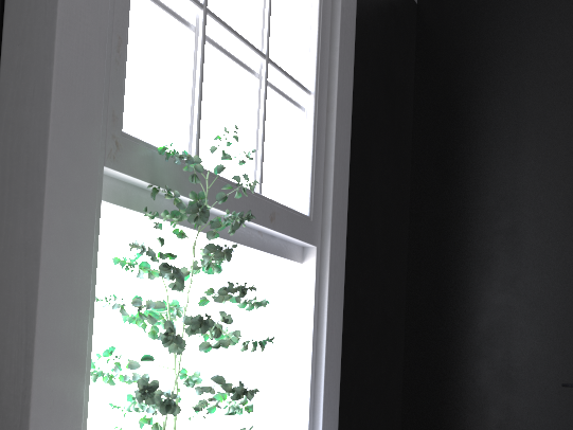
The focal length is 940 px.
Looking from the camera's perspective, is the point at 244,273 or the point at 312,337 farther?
the point at 244,273

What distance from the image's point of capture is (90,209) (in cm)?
210

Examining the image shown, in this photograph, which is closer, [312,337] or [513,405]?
[312,337]

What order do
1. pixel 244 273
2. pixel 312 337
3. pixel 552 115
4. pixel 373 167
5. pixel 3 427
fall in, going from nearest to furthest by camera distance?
pixel 3 427 → pixel 312 337 → pixel 244 273 → pixel 373 167 → pixel 552 115

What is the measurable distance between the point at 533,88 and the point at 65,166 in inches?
134

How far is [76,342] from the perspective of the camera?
6.70 ft

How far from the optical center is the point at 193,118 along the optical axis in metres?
2.66

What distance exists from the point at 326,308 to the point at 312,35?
100cm

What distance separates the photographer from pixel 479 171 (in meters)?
4.93

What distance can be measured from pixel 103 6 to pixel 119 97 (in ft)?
0.70

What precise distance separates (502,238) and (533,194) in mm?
278

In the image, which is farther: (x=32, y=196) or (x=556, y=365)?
(x=556, y=365)

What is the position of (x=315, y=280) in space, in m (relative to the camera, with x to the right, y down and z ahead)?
(0.10, 0.24, 3.43)

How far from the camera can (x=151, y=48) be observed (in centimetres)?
247

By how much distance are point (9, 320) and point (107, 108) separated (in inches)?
21.9

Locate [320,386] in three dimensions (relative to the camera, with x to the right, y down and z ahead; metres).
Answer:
(0.12, 0.63, 3.42)

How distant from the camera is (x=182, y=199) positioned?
102 inches

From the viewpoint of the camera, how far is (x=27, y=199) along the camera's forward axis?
1979 millimetres

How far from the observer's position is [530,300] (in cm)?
471

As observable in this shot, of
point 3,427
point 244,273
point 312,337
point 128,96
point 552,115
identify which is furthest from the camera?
point 552,115

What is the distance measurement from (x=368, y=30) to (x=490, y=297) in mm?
1493

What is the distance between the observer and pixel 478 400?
4722mm

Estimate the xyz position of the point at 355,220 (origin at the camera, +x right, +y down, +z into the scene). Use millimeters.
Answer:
(308, 26, 4200)
